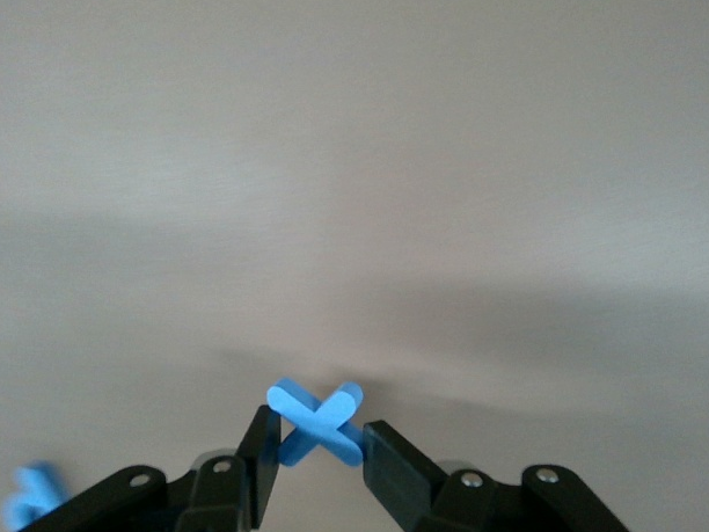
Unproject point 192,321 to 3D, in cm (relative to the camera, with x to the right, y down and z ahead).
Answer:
(-7.3, 2.5, 20.2)

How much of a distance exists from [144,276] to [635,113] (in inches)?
8.78

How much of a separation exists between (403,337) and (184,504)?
0.364ft

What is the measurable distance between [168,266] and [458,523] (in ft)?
0.522

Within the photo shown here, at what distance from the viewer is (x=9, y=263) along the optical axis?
0.675 feet

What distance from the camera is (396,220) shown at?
194 millimetres

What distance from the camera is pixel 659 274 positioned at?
7.42 inches

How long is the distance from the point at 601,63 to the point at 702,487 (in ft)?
0.612

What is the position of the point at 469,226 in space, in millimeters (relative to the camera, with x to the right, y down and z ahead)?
(49, -17, 192)

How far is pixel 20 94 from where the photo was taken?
0.662 ft

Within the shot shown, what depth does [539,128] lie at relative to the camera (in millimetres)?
189

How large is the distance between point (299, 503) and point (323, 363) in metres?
0.067

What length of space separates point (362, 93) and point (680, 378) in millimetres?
183

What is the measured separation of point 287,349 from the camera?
7.86 inches

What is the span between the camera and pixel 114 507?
0.101 m

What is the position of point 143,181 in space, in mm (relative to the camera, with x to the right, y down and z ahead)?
(-94, -38, 200)

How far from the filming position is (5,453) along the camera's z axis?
210mm

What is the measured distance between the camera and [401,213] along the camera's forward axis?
194mm
